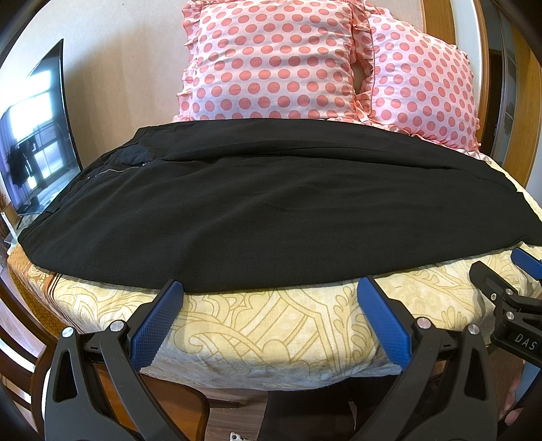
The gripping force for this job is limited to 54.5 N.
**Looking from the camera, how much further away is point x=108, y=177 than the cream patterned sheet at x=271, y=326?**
13.6 cm.

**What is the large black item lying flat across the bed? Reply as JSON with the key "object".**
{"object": "black cloth"}

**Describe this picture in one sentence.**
A black cloth is spread across a bed with a cream patterned cover and frilly polka-dot pillows, with black gripper parts with blue tips in the foreground.

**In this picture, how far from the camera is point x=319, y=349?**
8.7 cm.

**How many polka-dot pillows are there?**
Two pillows

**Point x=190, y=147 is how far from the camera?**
27.2 cm.

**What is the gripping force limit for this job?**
54.5 N

